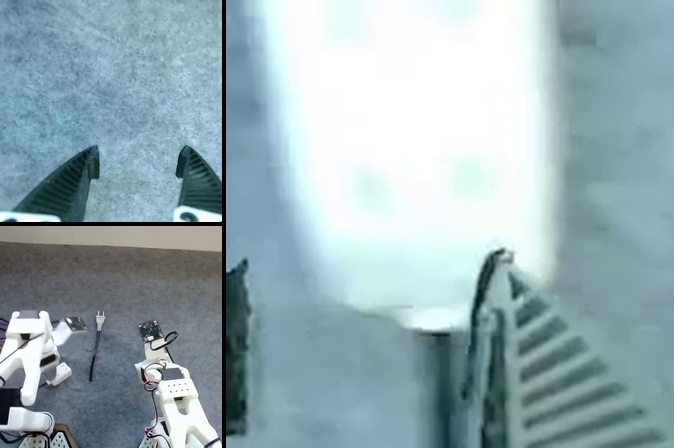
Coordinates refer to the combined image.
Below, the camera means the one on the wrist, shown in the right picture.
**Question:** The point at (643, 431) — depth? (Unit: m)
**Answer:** The depth is 0.103 m.

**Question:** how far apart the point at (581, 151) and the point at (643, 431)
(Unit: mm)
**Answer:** About 65 mm.

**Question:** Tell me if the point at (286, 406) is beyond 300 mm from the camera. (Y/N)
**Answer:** N.

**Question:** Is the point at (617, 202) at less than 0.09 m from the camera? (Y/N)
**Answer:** N.

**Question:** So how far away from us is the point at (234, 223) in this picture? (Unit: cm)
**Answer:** About 15.0 cm from the camera.

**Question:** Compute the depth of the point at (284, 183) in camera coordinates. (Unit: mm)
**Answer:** 148 mm or so.

